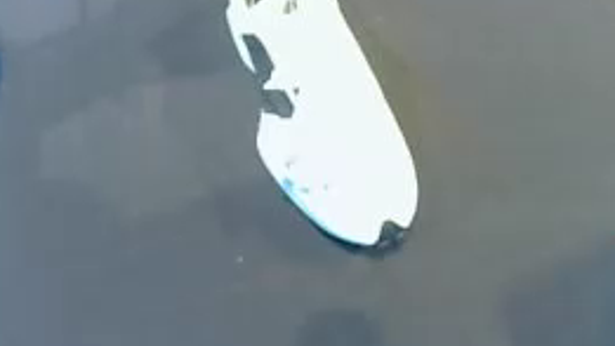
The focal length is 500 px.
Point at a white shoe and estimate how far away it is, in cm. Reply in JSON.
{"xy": [333, 151], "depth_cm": 36.0}
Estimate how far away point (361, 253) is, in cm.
41.2
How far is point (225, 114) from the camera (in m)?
0.445
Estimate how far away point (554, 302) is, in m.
0.397
